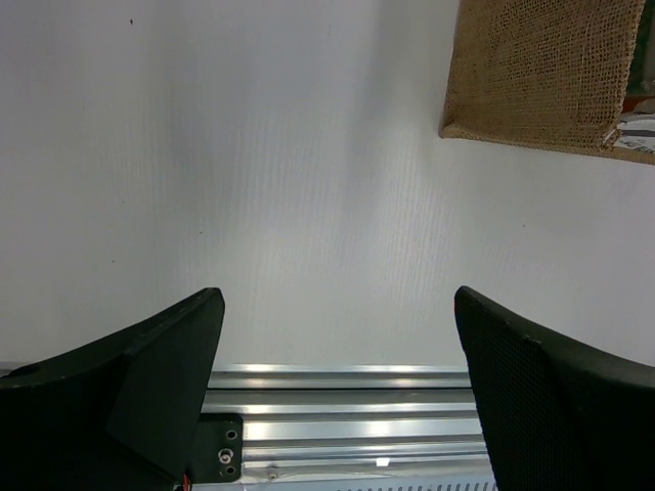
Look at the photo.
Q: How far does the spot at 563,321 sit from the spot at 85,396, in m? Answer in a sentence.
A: The estimated distance from the spot at 563,321 to the spot at 85,396 is 0.421m.
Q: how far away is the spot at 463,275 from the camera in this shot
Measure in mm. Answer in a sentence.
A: From where the picture was taken, the spot at 463,275 is about 356mm away.
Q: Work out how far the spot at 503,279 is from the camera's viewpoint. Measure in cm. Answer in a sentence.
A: Looking through the camera, the spot at 503,279 is about 36.5cm away.
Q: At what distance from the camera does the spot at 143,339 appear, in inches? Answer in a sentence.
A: The distance between the lens and the spot at 143,339 is 3.8in.
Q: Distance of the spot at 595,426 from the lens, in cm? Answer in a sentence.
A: From the viewpoint of this photo, the spot at 595,426 is 6.6cm away.
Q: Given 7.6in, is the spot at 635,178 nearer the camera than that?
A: no
